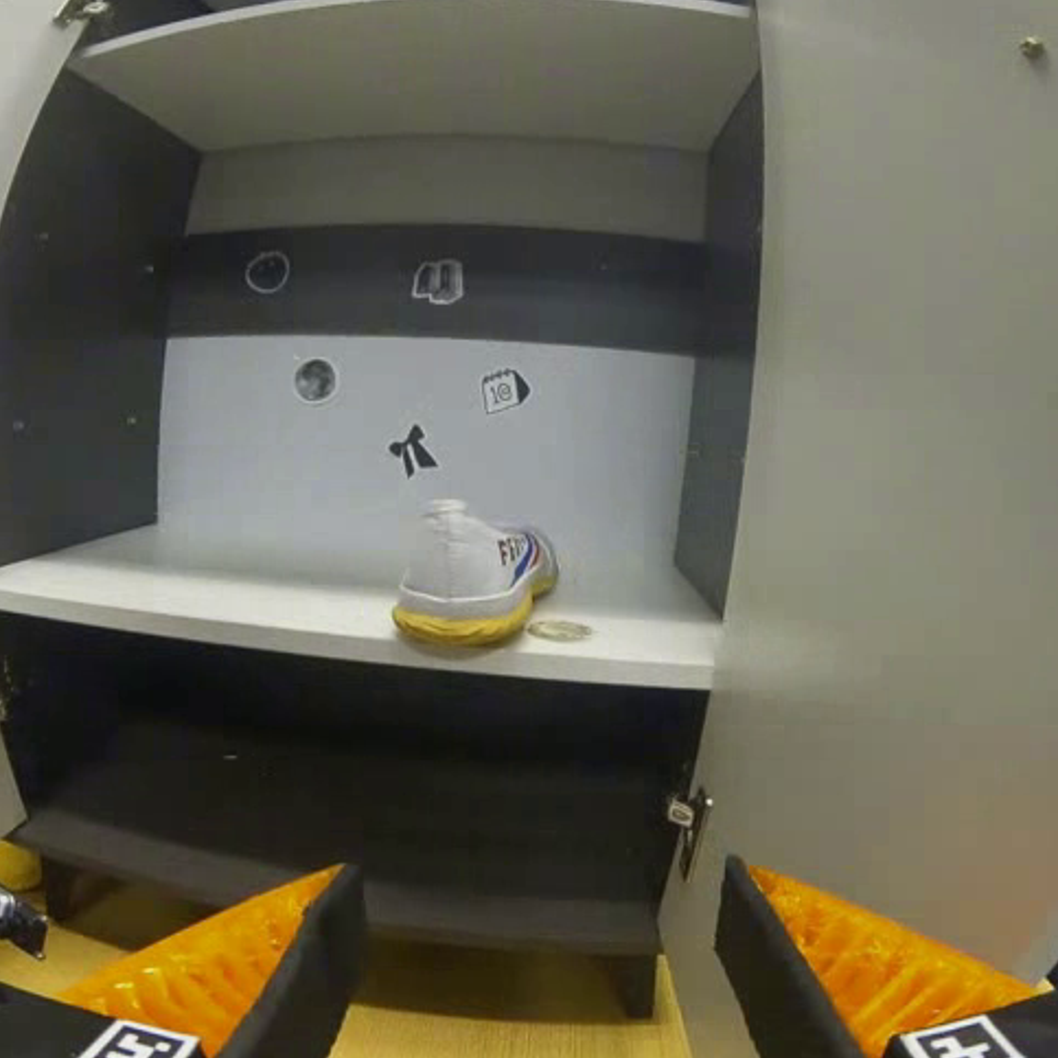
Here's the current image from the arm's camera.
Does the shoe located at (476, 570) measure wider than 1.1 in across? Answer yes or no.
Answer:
yes
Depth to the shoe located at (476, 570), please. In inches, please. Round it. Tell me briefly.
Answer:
The depth of the shoe located at (476, 570) is 13 in.
